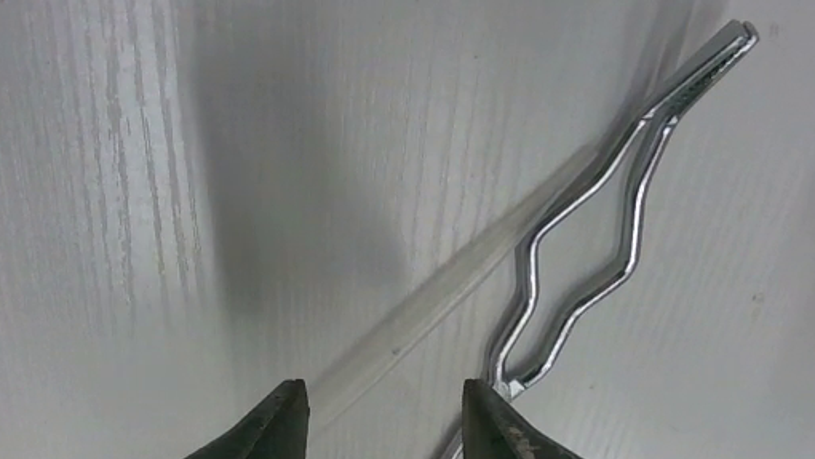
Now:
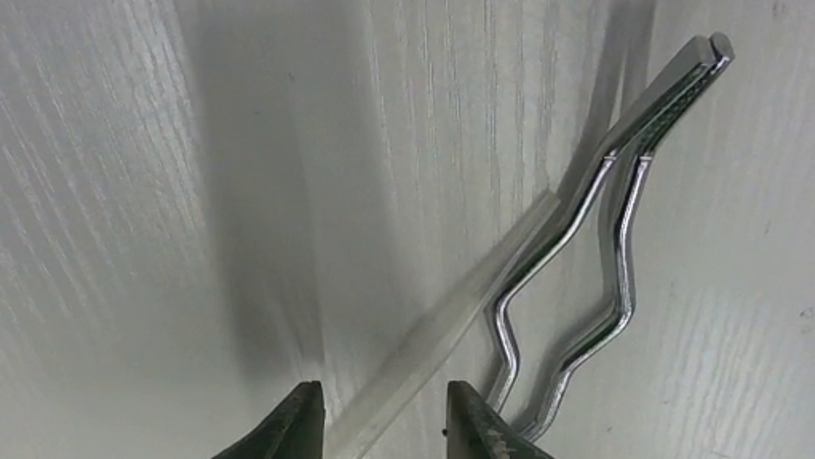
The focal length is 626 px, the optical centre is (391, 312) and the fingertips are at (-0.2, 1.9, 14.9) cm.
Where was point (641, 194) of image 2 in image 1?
[661, 157]
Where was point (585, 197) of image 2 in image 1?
[619, 152]
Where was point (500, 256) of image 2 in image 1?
[541, 196]
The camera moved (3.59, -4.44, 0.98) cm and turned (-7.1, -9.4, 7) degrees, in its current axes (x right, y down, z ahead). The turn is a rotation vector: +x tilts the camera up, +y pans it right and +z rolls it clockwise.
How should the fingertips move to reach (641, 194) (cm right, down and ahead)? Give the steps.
Match in image 1: (661, 157)
Lens distortion: small
With the camera's turn undone = (661, 157) rotated by (7.1, 9.4, -7) degrees = (780, 9)
Parallax in y = 9 − 194 = -185 px
Pixels from centre = 9 − 312 = -303 px
Depth = (focal length × move down − pixels from centre × move ahead) / parallax = (626 × (-4.44) − (-303) × 0.98) / (-185) = (-2779.44 − (-296.94)) / (-185) = -2482.5 / (-185) = 13.4 cm
Right of the camera = (x − centre x) × depth / focal length = (641 − 391) × 13.4 / 626 = 5.4 cm
Down from the camera = (y − centre y) × depth / focal length = (194 − 312) × 13.4 / 626 = -2.5 cm
From the fingertips = (right, down, depth) − fingertips = (5.4, -2.5, 13.4) − (-0.2, 1.9, 14.9) = (5.6, -4.4, -1.5) cm
Between the fingers? no
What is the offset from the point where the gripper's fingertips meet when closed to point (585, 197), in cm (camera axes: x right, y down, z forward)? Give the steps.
Match in image 1: (619, 152)
Lens distortion: small
With the camera's turn undone = (619, 152) rotated by (7.1, 9.4, -7) degrees = (728, 13)
Parallax in y = 13 − 197 = -184 px
Pixels from centre = 13 − 312 = -299 px
Depth = (focal length × move down − pixels from centre × move ahead) / parallax = (626 × (-4.44) − (-299) × 0.98) / (-184) = (-2779.44 − (-293.02)) / (-184) = -2486.42 / (-184) = 13.5 cm
Right of the camera = (x − centre x) × depth / focal length = (585 − 391) × 13.5 / 626 = 4.2 cm
Down from the camera = (y − centre y) × depth / focal length = (197 − 312) × 13.5 / 626 = -2.5 cm
From the fingertips = (right, down, depth) − fingertips = (4.2, -2.5, 13.5) − (-0.2, 1.9, 14.9) = (4.4, -4.4, -1.4) cm
Between the fingers? no
